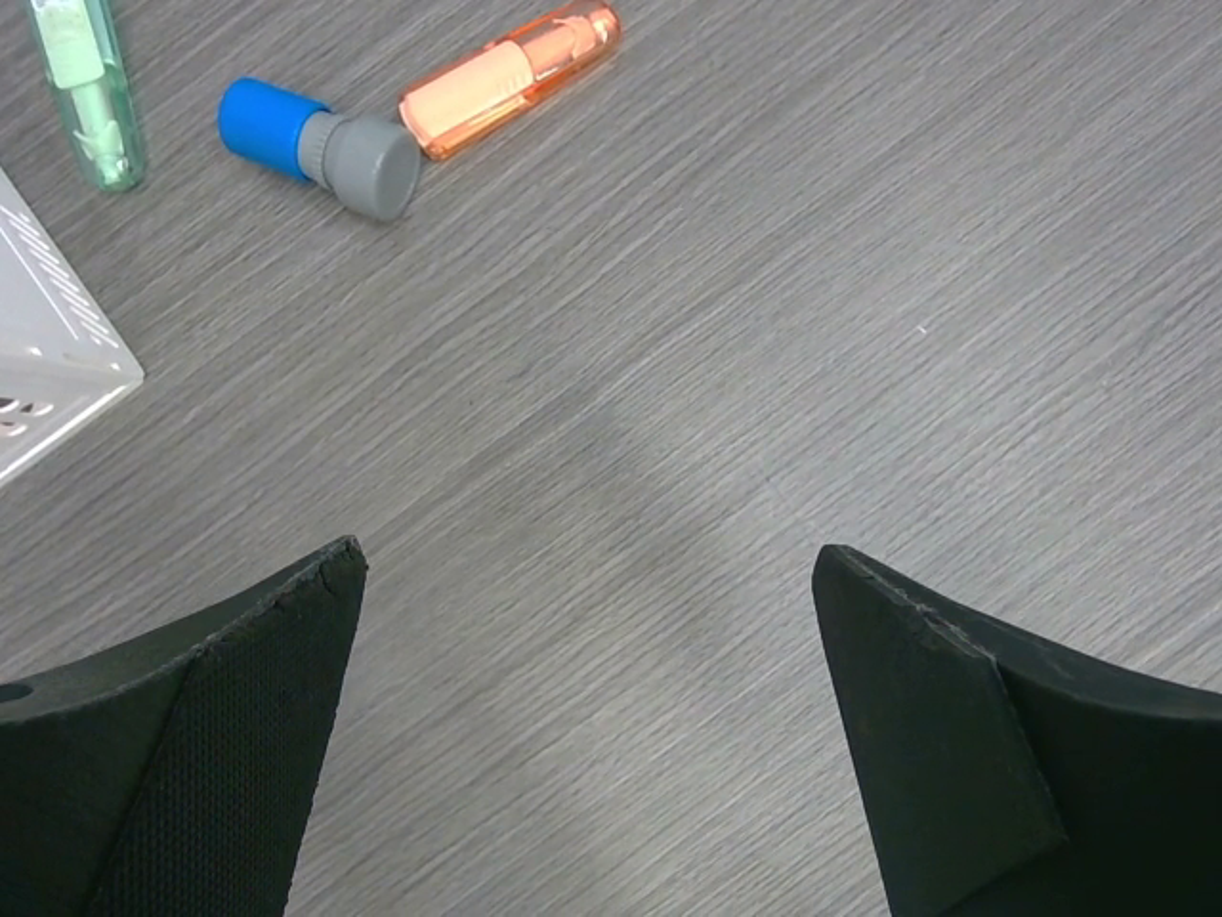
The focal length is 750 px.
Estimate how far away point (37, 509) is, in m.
0.279
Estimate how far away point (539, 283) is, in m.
0.277
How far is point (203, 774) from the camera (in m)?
0.087
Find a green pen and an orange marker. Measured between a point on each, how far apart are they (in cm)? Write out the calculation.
Green pen: pixel (100, 132), depth ≈ 27.0 cm
Orange marker: pixel (455, 106), depth ≈ 26.4 cm
Gap across the image ≈ 13.1 cm
Depth gap = 27.0 − 26.4 = 0.6 cm
Distance = √(gap across the image² + depth gap²) = √(13.1² + 0.6²) = 13.1 cm
